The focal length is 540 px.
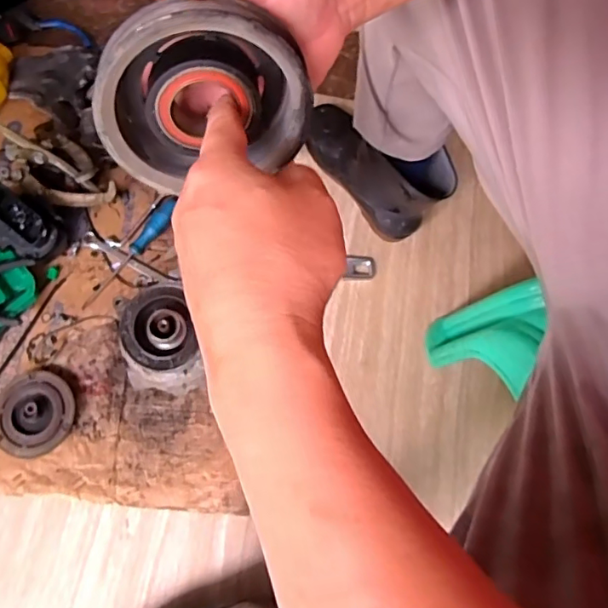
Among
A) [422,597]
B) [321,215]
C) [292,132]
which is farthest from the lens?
[292,132]

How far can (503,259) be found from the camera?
0.81m

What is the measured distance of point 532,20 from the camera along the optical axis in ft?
1.25

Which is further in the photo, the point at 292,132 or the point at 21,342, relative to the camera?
the point at 21,342

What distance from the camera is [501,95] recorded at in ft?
1.34

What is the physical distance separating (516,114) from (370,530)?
1.127 ft

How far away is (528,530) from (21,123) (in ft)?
2.77

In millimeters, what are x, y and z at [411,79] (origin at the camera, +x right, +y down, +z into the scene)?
(104, -222, 520)

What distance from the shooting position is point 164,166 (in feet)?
1.02

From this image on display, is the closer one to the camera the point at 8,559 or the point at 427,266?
the point at 8,559

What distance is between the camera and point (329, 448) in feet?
0.58

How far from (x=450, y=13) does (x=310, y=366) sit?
0.34 metres

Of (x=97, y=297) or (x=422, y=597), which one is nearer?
(x=422, y=597)

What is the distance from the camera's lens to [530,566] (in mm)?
290

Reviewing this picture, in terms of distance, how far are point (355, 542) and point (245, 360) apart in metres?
0.06

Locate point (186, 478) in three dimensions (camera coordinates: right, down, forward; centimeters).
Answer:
(-15.1, 21.2, 68.4)

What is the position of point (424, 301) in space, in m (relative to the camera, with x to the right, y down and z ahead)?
(0.164, -0.008, 0.790)

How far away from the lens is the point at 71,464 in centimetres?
67.3

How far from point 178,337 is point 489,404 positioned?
0.42 m

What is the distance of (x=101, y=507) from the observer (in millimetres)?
673

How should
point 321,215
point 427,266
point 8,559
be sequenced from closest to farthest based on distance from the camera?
point 321,215 → point 8,559 → point 427,266

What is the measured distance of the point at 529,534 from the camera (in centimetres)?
30.4

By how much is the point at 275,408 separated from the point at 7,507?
25.42 inches
